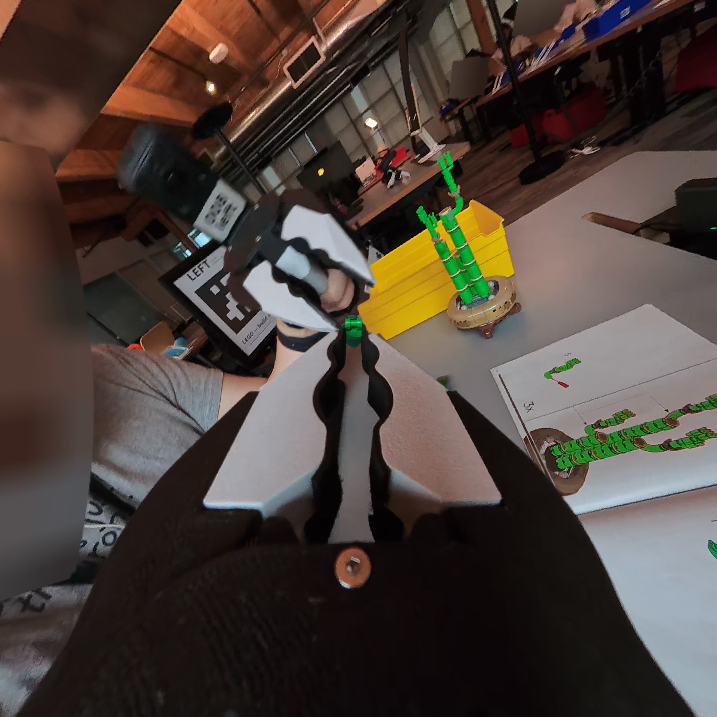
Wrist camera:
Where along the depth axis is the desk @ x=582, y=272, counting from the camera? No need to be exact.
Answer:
17 in
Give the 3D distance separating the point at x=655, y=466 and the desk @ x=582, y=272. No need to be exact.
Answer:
12 in
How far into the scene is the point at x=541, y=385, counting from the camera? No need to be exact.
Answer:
13 in
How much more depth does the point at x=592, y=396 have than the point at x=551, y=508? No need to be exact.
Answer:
9 in
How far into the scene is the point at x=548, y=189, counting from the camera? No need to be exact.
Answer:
97 in
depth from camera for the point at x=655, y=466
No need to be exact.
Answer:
9 in
